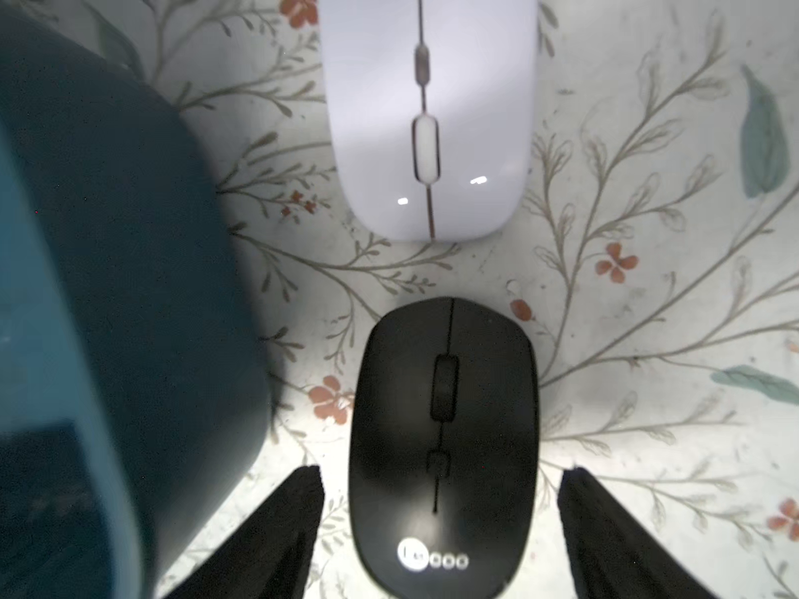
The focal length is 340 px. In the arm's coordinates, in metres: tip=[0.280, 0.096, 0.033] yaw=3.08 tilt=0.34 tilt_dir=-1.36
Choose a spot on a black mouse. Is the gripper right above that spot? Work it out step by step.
Black mouse: pixel (443, 440)
Going straight down, the gripper lands at: (448, 477)
Offset right in the image ≈ -0.002 m
Offset up in the image ≈ 0.010 m
Image right, in the arm's axes = (cos(yaw), sin(yaw)) = (cos(3.08), sin(3.08)) = (-0.998, 0.062)
Image up, in the arm's axes = (-sin(yaw), cos(yaw)) = (-0.062, -0.998)
Move = offset right × image right + offset up × image up = -0.002 × (-0.998, 0.062) + 0.010 × (-0.062, -0.998) = (0.001, -0.010) m
Goal = tip + move = (0.280, 0.096) + (0.001, -0.010) = (0.281, 0.086) m
Length of the move = √(0.001² + (-0.010)²) = 0.010 m
Lined up (within 0.02 m)? 0.010 < 0.02, so yes
